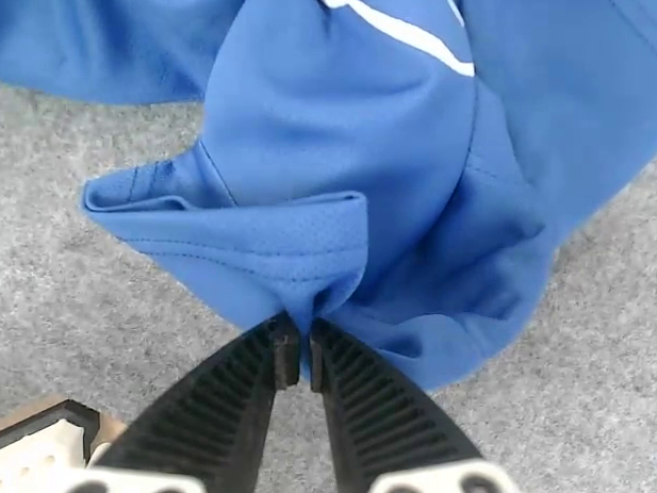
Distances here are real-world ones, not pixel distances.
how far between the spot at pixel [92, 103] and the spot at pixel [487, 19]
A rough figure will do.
Estimated: 14cm.

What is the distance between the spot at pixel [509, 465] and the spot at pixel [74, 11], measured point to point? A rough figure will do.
25cm or so.

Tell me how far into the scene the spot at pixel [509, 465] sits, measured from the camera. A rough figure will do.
About 23cm from the camera.

